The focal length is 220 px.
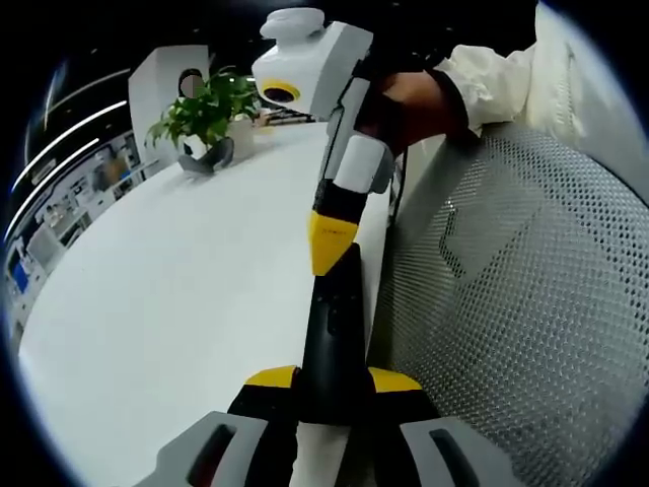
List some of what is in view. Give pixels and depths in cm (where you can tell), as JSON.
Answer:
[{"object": "potted plant", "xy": [208, 106], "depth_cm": 39.4}, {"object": "mesh chair", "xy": [508, 325]}, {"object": "counter", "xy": [172, 304], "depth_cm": 16.3}, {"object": "slim black remote control", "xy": [335, 335], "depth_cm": 12.0}]

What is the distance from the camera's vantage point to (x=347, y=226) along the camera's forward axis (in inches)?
4.96

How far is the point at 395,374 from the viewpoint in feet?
0.305

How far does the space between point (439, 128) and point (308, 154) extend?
0.451 m

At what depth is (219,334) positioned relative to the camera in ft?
0.469

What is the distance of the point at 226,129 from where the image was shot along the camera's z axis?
468 mm

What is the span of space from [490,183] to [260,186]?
0.355 m

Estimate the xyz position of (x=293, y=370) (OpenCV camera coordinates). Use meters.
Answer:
(-0.021, 0.055, 0.096)

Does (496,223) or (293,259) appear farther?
(293,259)

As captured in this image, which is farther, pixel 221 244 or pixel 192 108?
pixel 192 108

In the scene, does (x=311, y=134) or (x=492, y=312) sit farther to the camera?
(x=311, y=134)

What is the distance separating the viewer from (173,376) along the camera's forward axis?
110mm

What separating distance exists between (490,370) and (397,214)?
196 millimetres

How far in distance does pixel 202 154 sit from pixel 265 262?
0.553 metres

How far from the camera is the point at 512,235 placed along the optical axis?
0.326 feet

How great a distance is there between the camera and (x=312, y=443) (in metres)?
0.088

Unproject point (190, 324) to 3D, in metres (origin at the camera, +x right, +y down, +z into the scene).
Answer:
(-0.125, 0.055, 0.148)

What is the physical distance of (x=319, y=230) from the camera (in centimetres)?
12.7
